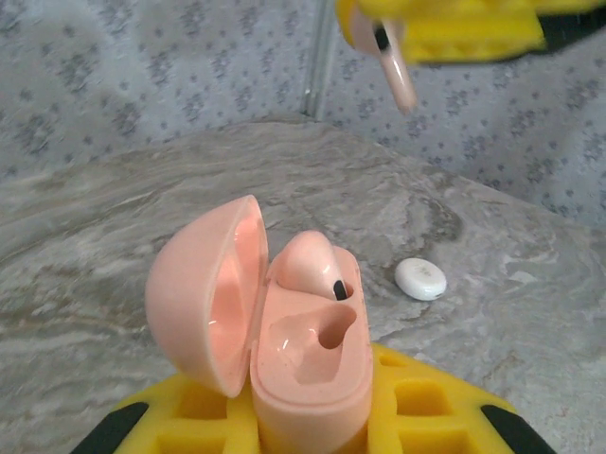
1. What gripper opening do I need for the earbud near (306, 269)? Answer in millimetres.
13 millimetres
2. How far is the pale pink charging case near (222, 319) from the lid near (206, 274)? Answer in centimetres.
1.1 centimetres
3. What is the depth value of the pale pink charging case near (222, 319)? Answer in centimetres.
6.4 centimetres
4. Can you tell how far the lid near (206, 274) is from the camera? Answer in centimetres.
5.7 centimetres
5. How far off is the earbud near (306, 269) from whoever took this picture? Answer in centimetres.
7.5 centimetres
